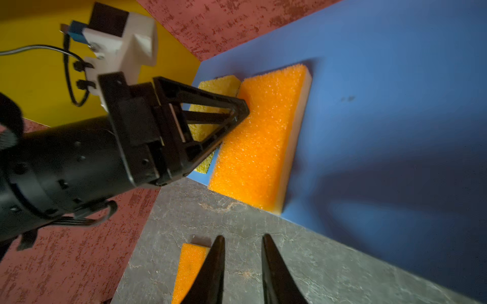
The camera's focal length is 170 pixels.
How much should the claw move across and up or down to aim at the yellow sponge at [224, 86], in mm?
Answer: 22 mm left and 58 mm up
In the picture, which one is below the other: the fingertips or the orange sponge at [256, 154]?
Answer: the fingertips
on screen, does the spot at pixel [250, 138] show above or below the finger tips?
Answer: above
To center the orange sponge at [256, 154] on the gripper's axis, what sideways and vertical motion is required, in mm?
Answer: 12 mm right and 21 mm up
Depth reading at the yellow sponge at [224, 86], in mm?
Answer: 217 mm
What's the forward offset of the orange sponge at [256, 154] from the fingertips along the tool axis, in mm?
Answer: 61 mm
